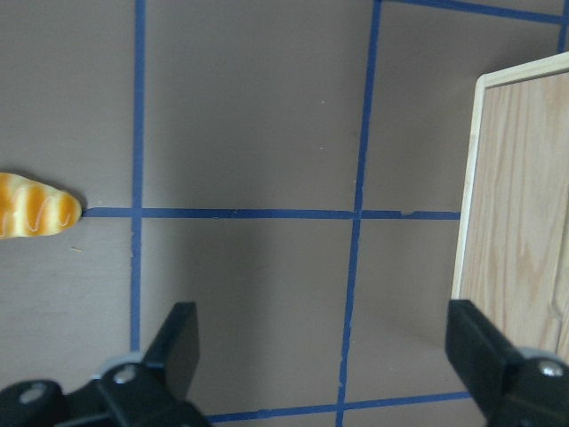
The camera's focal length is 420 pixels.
The lateral move that lines the hand up with the toy bread loaf is two hundred fifty-one millimetres left.
In the gripper's forward direction, the gap from the tips to the toy bread loaf measures two hundred seventeen millimetres.
